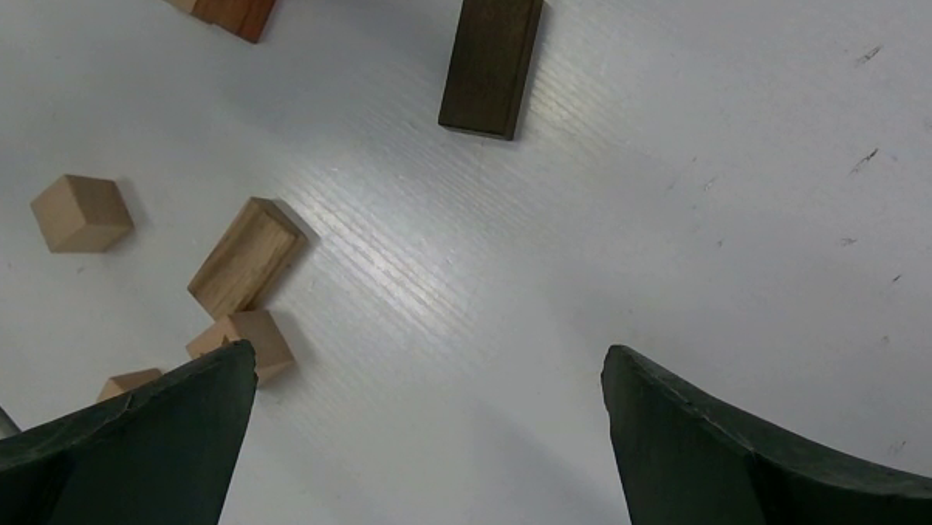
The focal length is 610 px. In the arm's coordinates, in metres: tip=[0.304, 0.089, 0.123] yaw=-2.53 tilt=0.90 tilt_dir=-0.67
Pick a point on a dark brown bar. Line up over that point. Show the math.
Dark brown bar: pixel (491, 37)
Going straight down, the gripper lands at: (530, 320)
Error right in the image ≈ -0.012 m
Error up in the image ≈ 0.113 m
Image right, in the arm's axes = (cos(yaw), sin(yaw)) = (cos(-2.53), sin(-2.53)) = (-0.819, -0.574)
Image up, in the arm's axes = (-sin(yaw), cos(yaw)) = (0.574, -0.819)
Move = error right · image right + error up · image up = -0.012 · (-0.819, -0.574) + 0.113 · (0.574, -0.819) = (0.075, -0.086) m
Target = tip + move = (0.304, 0.089) + (0.075, -0.086) = (0.379, 0.003) m
Length of the move = √(0.075² + (-0.086)²) = 0.114 m
Lined up already (within 0.02 m)? 0.114 ≥ 0.02, so no
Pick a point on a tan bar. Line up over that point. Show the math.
Tan bar: pixel (242, 256)
Going straight down, the gripper lands at: (530, 320)
Error right in the image ≈ -0.134 m
Error up in the image ≈ 0.027 m
Image right, in the arm's axes = (cos(yaw), sin(yaw)) = (cos(-2.53), sin(-2.53)) = (-0.819, -0.574)
Image up, in the arm's axes = (-sin(yaw), cos(yaw)) = (0.574, -0.819)
Move = error right · image right + error up · image up = -0.134 · (-0.819, -0.574) + 0.027 · (0.574, -0.819) = (0.125, 0.055) m
Target = tip + move = (0.304, 0.089) + (0.125, 0.055) = (0.429, 0.144) m
Length of the move = √(0.125² + 0.055²) = 0.137 m
Lined up already (within 0.02 m)? 0.137 ≥ 0.02, so no
